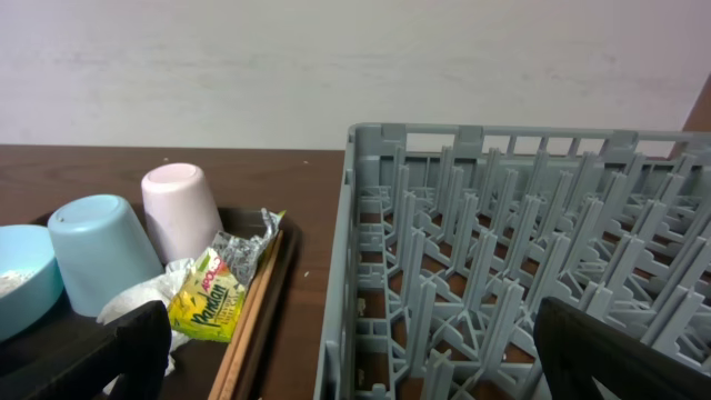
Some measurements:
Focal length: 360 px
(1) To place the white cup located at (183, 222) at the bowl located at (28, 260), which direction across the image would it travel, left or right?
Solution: Left
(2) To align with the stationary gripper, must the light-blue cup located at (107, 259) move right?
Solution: Yes
